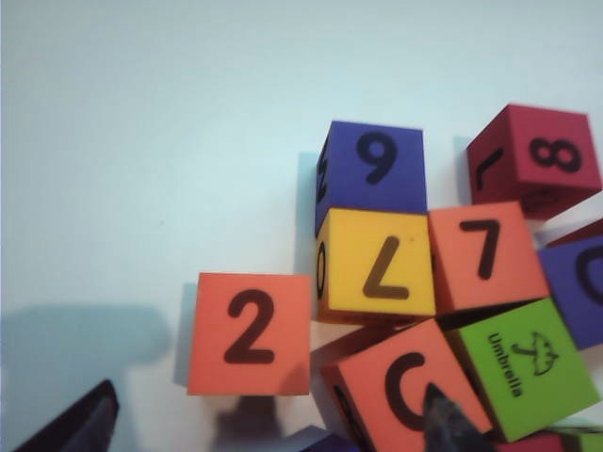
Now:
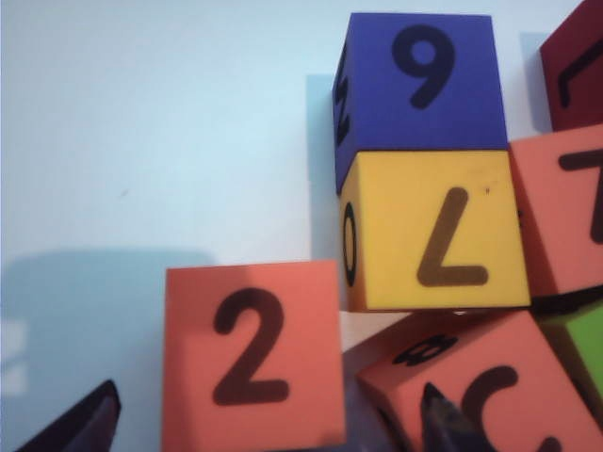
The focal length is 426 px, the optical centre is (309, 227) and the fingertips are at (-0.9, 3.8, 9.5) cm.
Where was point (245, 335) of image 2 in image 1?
[248, 319]
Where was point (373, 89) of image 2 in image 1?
[342, 170]
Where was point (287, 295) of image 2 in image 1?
[277, 295]
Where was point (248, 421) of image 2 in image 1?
[246, 375]
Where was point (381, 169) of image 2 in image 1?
[344, 220]
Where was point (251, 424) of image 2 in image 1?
[247, 377]
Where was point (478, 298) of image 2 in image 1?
[401, 308]
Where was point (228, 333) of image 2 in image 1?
[237, 317]
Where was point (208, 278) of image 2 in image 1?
[227, 280]
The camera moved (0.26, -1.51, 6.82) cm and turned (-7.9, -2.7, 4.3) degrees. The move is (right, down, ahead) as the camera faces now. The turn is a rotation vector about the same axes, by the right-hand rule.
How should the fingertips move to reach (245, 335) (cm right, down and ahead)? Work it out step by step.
Same point in image 1: (248, 319)
Lens distortion: small
Without the rotation = (248, 319) rotated by (7.9, 2.7, -4.3) degrees = (274, 262)
Shift in y = 262 - 335 = -73 px
Pixels from centre = 262 - 227 = 35 px
Depth = (focal length * move down - pixels from centre * move ahead) / shift = (426 * (-1.51) - 35 * 6.82) / (-73) = (-643.26 - 238.7) / (-73) = -881.96 / (-73) = 12.1 cm
Right of the camera = (x - centre x) * depth / focal length = (245 - 309) * 12.1 / 426 = -1.8 cm
Down from the camera = (y - centre y) * depth / focal length = (335 - 227) * 12.1 / 426 = 3.1 cm
Offset = (right, down, depth) - fingertips = (-1.8, 3.1, 12.1) - (-0.9, 3.8, 9.5) = (-0.9, -0.7, 2.6) cm
Between the fingers? no
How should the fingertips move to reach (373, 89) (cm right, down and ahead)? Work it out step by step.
Same point in image 1: (342, 170)
Lens distortion: small
Without the rotation = (342, 170) rotated by (7.9, 2.7, -4.3) degrees = (357, 105)
Shift in x = 357 - 373 = -16 px
Pixels from centre = 357 - 309 = 48 px
Depth = (focal length * move right - pixels from centre * move ahead) / shift = (426 * 0.26 - 48 * 6.82) / (-16) = (110.76 - 327.36) / (-16) = -216.6 / (-16) = 13.5 cm
Right of the camera = (x - centre x) * depth / focal length = (373 - 309) * 13.5 / 426 = 2.0 cm
Down from the camera = (y - centre y) * depth / focal length = (89 - 227) * 13.5 / 426 = -4.4 cm
Offset = (right, down, depth) - fingertips = (2.0, -4.4, 13.5) - (-0.9, 3.8, 9.5) = (2.9, -8.2, 4.0) cm
Between the fingers? no
